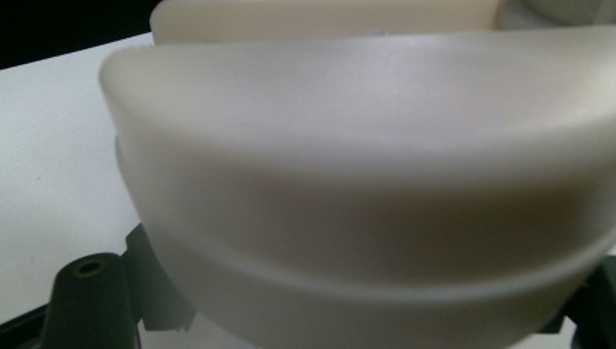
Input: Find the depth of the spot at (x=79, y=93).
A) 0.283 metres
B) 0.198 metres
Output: A
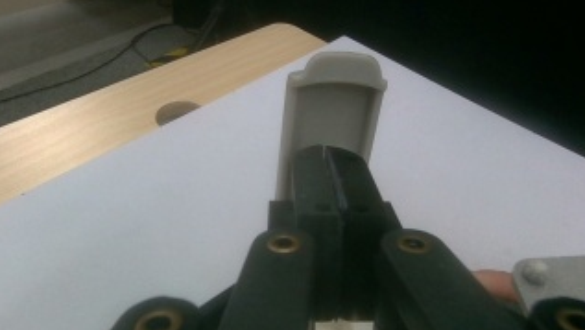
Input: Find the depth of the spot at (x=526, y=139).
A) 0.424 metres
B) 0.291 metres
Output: A
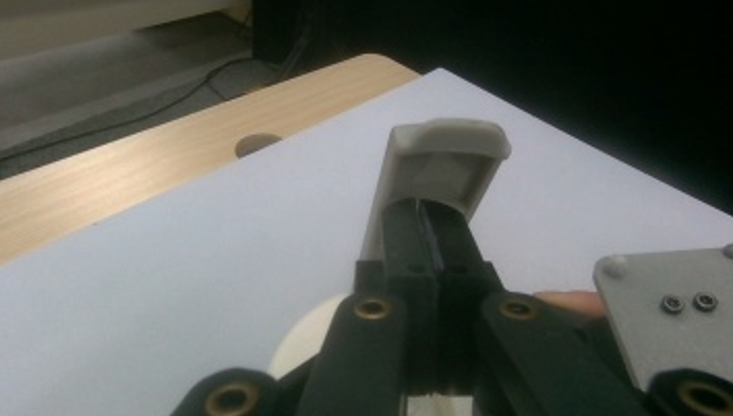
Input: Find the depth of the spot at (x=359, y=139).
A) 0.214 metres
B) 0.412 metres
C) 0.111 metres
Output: B
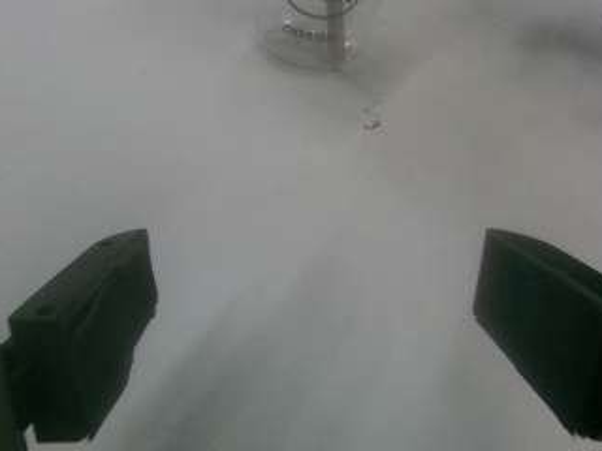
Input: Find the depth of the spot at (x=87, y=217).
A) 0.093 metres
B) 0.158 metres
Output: B
